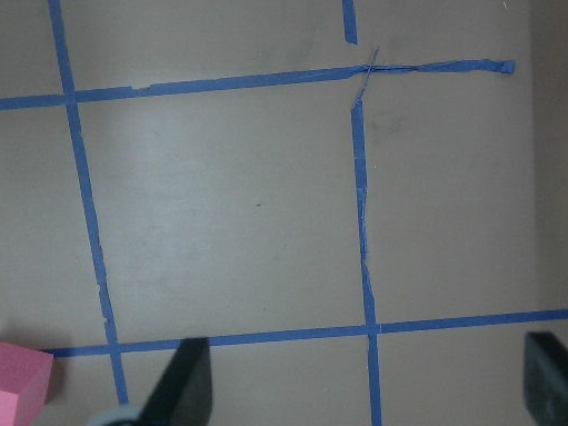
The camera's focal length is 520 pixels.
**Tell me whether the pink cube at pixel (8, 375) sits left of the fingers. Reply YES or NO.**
YES

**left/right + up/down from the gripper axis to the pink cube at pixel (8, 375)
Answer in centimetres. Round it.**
29 cm to the left, then 16 cm down

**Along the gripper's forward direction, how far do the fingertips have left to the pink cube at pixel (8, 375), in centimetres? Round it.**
27 cm

